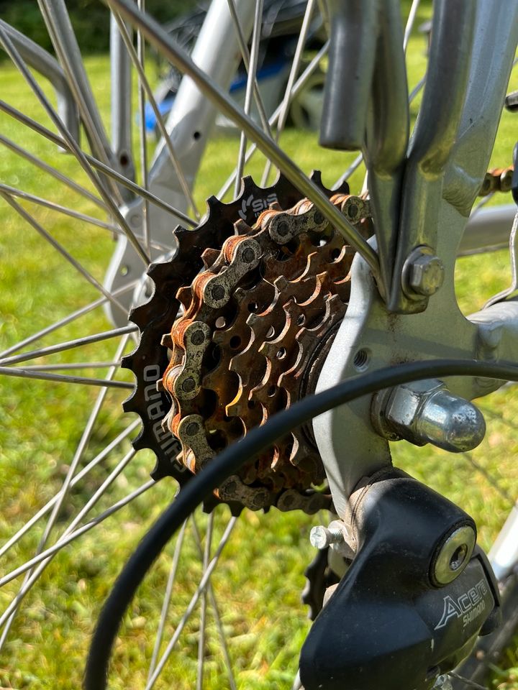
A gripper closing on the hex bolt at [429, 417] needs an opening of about 1.6 centimeters.
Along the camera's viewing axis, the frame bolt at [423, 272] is 26.9 centimeters out.
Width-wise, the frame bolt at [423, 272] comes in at 1.0 centimeters.
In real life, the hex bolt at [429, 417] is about 2.9 centimeters long.
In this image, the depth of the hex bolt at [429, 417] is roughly 27.8 centimeters.
